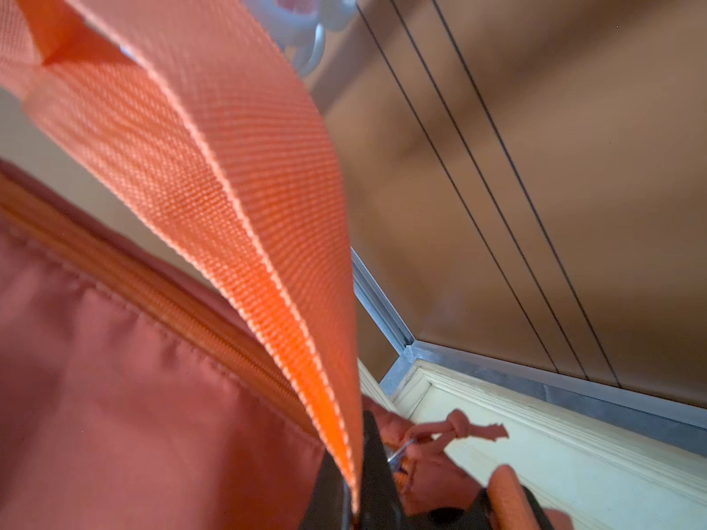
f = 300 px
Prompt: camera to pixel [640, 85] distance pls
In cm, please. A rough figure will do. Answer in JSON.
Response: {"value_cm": 20}

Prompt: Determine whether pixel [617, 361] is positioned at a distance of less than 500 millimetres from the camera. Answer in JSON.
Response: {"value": true}

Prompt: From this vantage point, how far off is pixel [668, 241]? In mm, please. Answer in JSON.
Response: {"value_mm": 247}

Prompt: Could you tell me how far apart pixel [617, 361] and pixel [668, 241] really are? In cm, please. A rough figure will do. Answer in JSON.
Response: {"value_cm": 18}

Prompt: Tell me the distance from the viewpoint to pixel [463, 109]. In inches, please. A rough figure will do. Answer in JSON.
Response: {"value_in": 12}

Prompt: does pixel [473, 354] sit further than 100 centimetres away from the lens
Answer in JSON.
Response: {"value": false}

